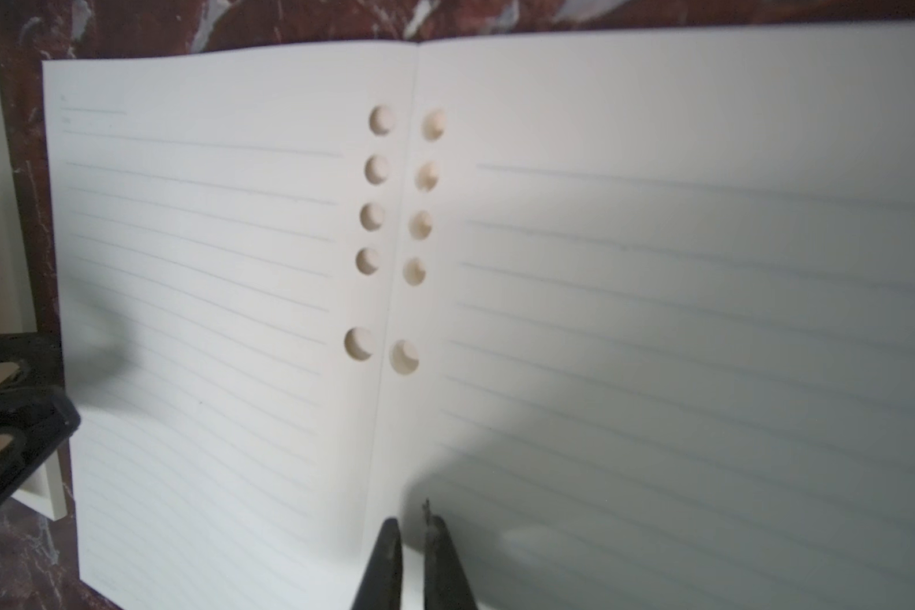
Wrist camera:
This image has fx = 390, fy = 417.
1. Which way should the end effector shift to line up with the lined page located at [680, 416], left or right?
right
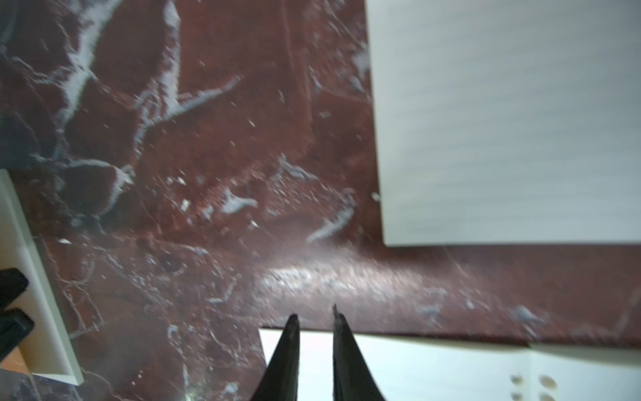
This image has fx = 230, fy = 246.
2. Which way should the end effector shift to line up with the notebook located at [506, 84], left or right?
right
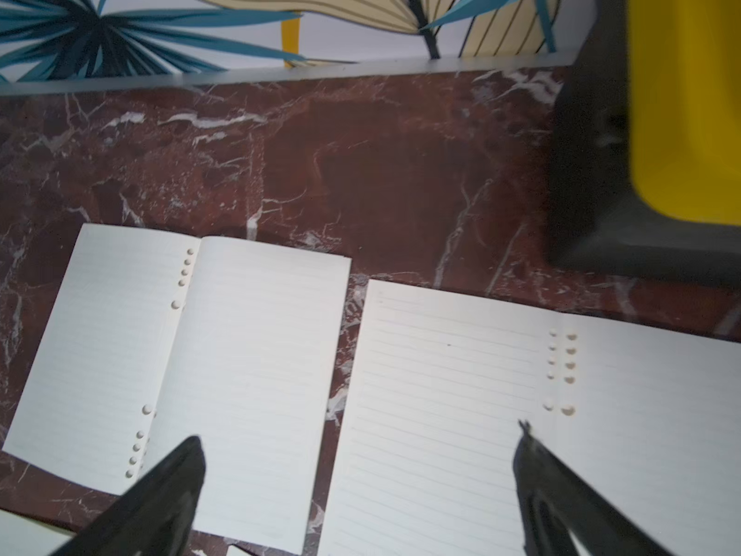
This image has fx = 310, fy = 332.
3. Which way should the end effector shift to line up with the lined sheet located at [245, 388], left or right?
left
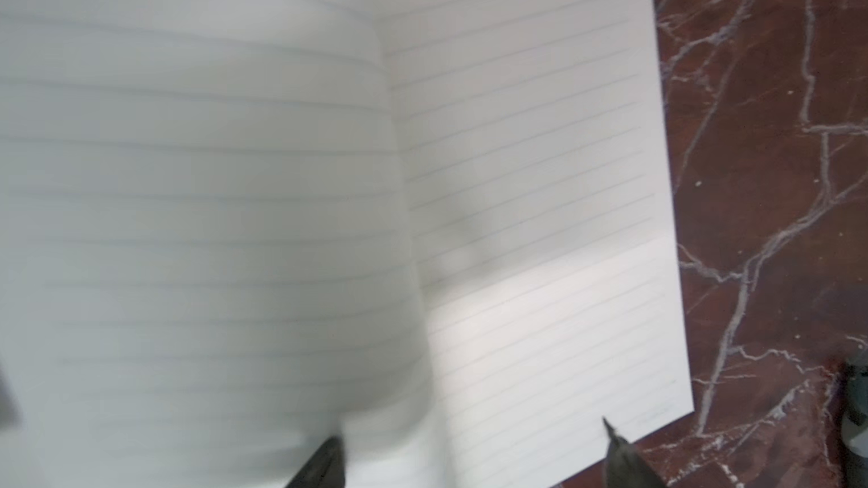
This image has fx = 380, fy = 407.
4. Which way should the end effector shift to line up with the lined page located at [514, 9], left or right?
right
